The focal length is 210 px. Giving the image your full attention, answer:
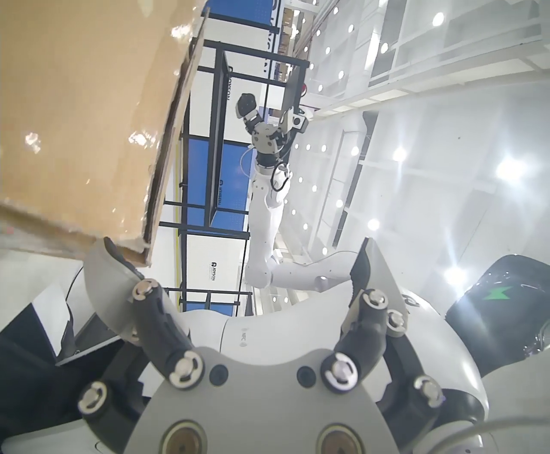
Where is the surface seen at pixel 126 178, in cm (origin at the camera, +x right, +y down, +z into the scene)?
(-9.1, -3.5, 13.5)

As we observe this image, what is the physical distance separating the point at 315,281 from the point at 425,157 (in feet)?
16.682

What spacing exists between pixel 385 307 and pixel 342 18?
7.735 meters

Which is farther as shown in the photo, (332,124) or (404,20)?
(332,124)

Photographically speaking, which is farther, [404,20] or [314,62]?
[314,62]

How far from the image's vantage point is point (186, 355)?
0.195ft

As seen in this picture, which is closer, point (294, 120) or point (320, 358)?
point (320, 358)

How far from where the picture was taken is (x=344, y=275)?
57.2 centimetres

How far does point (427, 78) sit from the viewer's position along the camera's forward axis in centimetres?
359.4

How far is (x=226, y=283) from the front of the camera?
3649 millimetres

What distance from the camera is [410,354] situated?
71mm

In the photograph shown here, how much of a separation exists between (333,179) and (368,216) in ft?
5.263

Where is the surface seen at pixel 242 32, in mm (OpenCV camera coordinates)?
(-234, -2303, 2273)

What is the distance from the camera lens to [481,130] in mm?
3323

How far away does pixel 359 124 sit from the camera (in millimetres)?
5444

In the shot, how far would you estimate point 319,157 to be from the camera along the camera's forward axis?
6.536 metres

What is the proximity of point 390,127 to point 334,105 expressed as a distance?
5.301ft

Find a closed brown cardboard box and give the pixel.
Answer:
(86,107)
